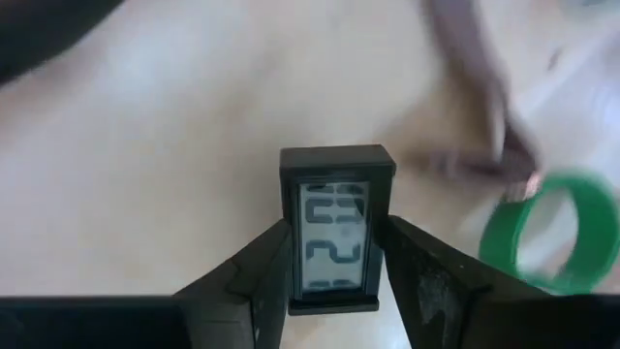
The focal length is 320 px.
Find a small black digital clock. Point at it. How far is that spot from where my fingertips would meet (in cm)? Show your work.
Where the fingertips would meet: at (341, 232), depth ≈ 11.0 cm
Small black digital clock: at (334, 177), depth ≈ 9.5 cm
Forward = object depth − fingertip depth = 9.5 − 11.0 = -1.5 cm
Right of the fingertips ≈ -0.3 cm
Down from the fingertips ≈ -1.9 cm
Straight-line distance = √(forward² + right² + down²) = √((-1.5)² + (-0.3)² + (-1.9)²) = 2.4 cm
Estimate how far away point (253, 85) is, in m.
0.12
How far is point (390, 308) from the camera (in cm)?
15.2
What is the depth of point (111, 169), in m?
0.11
